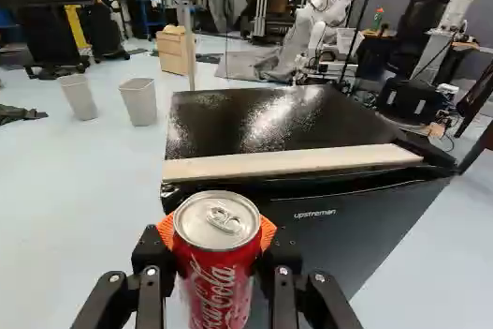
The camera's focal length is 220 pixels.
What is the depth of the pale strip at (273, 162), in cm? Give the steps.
Actual size ~ 42.5 cm
Edge pixels: (163, 170), (413, 153)
Size in pixels = sqrt((413 - 163)**2 + (170 - 153)**2) = 251 px
Distance = focal length * actual size / size in pixels = 220 * 42.5 / 251 = 37.3 cm
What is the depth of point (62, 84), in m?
2.092
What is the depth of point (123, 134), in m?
2.085
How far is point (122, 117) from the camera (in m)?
2.371
